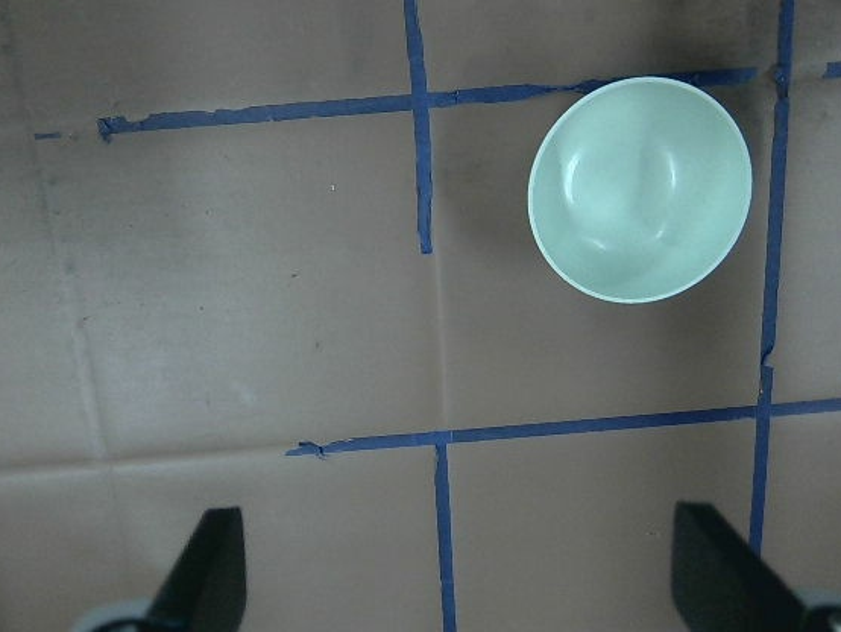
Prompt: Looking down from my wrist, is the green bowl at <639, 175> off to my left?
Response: No.

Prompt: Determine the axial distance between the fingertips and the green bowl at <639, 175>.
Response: 0.311m more.

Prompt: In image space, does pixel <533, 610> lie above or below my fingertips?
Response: Pixel <533, 610> appears below the fingertips in the shot.

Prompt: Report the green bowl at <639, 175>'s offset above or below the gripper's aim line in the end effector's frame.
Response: Move 0.090m up.

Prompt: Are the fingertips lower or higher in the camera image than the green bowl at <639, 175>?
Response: The fingertips are lower in the camera image.

